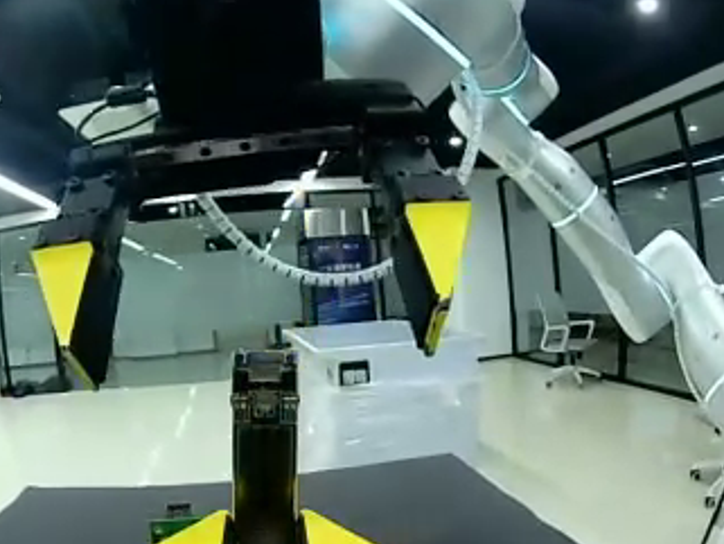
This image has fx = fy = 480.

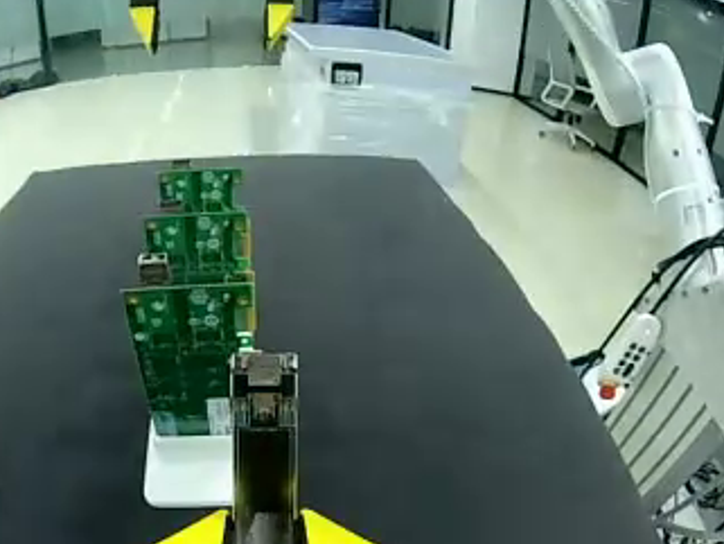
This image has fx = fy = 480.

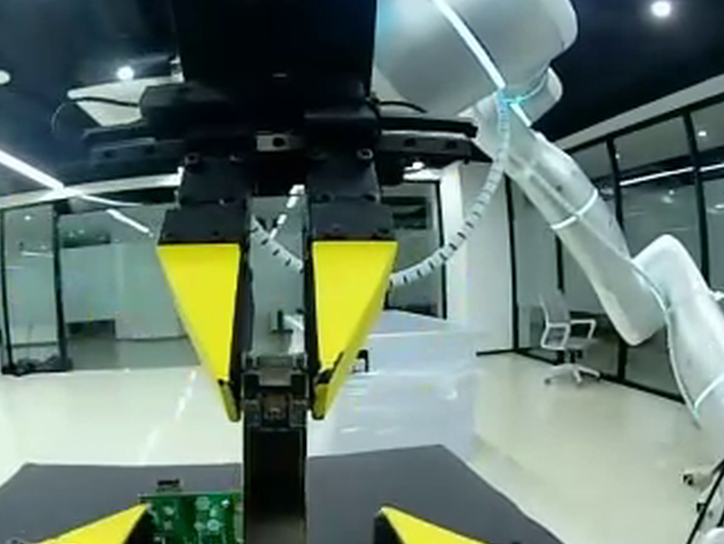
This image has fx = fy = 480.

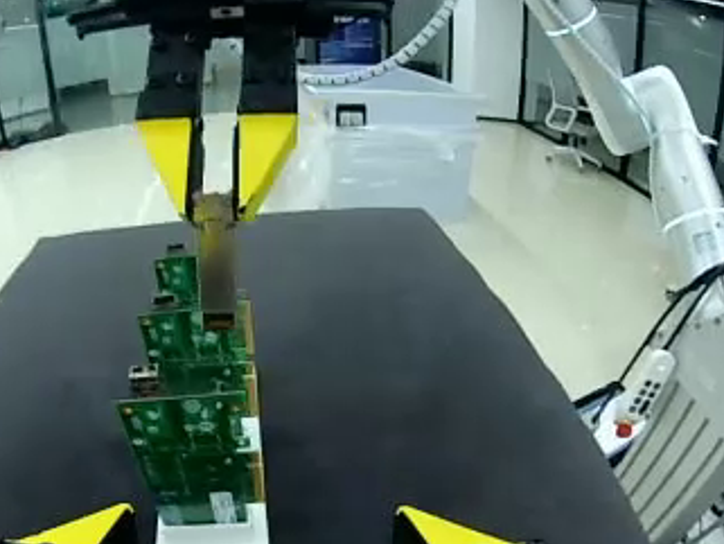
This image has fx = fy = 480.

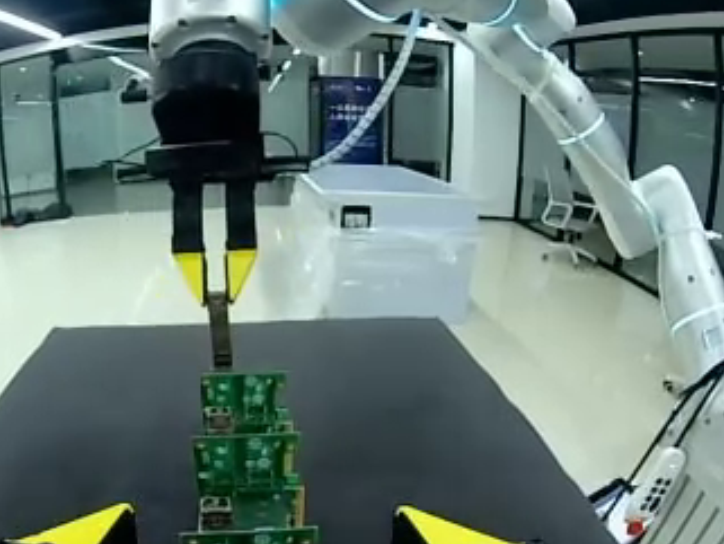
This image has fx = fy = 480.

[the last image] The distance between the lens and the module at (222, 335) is 0.32 m.
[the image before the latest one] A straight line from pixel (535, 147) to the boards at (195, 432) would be 5.34 m long.
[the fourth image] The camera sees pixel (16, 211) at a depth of 2.81 m.
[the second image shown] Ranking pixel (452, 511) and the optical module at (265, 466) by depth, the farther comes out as pixel (452, 511).
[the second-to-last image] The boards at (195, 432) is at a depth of 0.22 m.
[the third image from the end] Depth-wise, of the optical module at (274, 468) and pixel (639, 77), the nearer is the optical module at (274, 468).
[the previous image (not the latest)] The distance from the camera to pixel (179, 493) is 0.24 m.
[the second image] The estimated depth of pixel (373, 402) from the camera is 0.37 m.
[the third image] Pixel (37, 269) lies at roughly 4.80 m from the camera.
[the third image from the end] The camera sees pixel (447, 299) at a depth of 5.69 m.
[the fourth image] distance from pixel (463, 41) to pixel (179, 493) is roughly 5.59 m
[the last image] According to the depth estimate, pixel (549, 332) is 2.89 m from the camera.
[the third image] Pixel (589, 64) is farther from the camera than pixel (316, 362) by 3.19 m.
